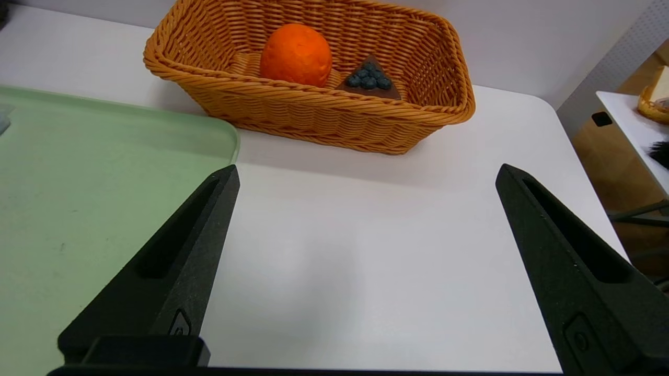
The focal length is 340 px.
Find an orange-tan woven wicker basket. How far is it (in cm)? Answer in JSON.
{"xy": [205, 43], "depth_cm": 37.3}
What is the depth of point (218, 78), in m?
0.281
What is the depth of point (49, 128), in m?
0.328
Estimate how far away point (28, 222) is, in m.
0.268
